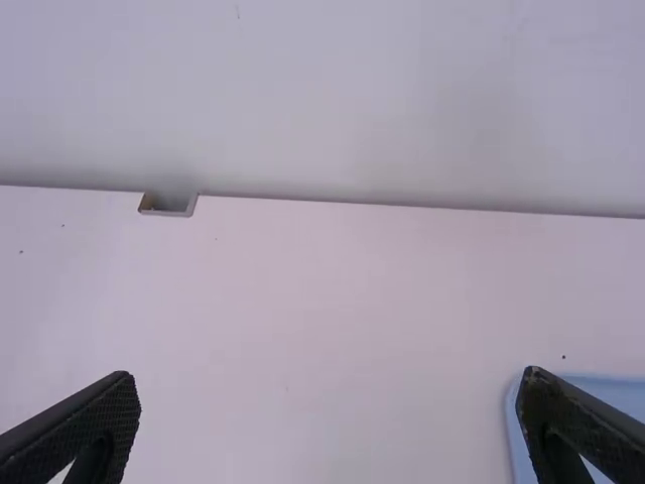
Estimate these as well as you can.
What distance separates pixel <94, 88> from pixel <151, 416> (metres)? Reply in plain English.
Between pixel <94, 88> and pixel <151, 416>, the distance is 0.31 m.
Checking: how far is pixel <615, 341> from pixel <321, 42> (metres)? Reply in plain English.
The real-world distance between pixel <615, 341> and pixel <321, 42> is approximately 0.37 m.
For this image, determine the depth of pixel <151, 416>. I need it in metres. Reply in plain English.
The distance from the camera to pixel <151, 416> is 0.33 m.
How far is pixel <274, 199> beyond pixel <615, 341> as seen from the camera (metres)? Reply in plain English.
With pixel <615, 341> set to zero depth, pixel <274, 199> sits at 0.13 m.
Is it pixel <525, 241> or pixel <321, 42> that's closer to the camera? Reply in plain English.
Of pixel <525, 241> and pixel <321, 42>, the one in front from the camera's view is pixel <321, 42>.
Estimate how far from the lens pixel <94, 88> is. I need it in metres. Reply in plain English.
The camera's distance to pixel <94, 88> comes out to 0.38 m.
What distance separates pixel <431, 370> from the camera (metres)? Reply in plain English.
The image puts pixel <431, 370> at a depth of 0.35 m.
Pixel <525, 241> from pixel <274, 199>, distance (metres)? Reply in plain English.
In the real scene, pixel <525, 241> and pixel <274, 199> are separated by 0.29 m, point to point.
